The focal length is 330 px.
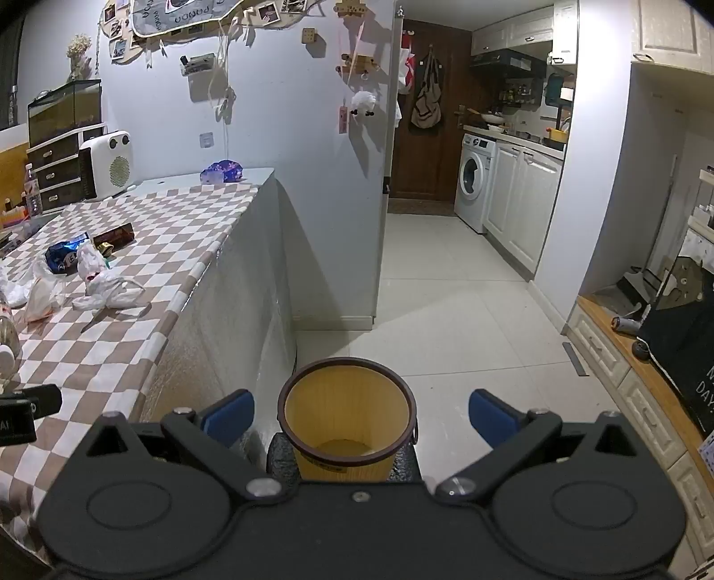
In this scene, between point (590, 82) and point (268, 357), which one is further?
point (590, 82)

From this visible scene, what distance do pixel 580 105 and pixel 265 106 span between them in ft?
5.052

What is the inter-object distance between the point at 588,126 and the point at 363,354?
1.608 m

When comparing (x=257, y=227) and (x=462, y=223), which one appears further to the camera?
(x=462, y=223)

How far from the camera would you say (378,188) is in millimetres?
1194

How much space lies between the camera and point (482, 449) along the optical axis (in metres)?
1.050

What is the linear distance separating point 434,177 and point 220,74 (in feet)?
8.615

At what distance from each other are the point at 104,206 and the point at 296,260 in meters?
0.793

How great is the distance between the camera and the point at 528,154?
5.968 ft

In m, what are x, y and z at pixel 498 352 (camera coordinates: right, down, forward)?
(0.629, 0.201, 1.469)

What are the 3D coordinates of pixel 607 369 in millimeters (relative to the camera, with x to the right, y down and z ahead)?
(1141, 280, 1241)

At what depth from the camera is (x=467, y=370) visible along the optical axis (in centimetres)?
136.8

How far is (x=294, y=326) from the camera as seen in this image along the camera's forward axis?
4.909ft

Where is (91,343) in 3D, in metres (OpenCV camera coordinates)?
(-0.327, 0.040, 0.296)

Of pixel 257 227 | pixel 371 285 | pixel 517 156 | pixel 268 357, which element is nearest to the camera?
pixel 257 227

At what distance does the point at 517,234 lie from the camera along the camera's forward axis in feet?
6.865

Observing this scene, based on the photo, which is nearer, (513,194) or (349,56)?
(349,56)

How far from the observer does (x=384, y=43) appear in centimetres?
87.3

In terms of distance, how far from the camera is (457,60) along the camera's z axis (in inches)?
97.83

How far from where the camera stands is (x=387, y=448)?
1.643 feet

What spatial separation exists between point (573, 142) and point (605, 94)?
1.198 ft

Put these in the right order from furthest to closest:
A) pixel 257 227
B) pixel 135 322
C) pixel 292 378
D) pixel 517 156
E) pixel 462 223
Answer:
pixel 462 223 > pixel 517 156 > pixel 257 227 > pixel 292 378 > pixel 135 322

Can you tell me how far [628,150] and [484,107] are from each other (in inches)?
86.24
